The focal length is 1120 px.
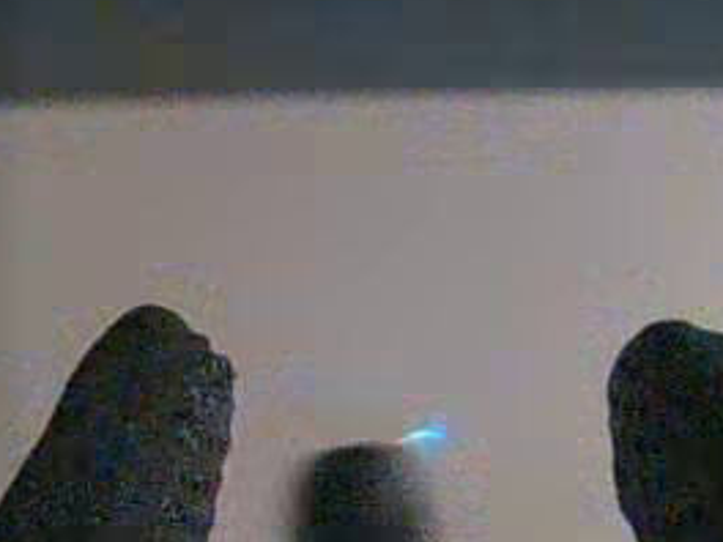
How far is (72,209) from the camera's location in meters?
0.604

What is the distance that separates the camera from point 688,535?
0.088 meters

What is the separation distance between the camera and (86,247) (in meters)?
0.603

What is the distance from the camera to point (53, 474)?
0.074 m

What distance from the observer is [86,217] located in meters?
0.605

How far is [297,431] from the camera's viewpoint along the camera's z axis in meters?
0.601

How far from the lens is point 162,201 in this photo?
0.611 m

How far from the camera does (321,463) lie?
23.65 inches

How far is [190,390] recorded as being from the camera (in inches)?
3.52
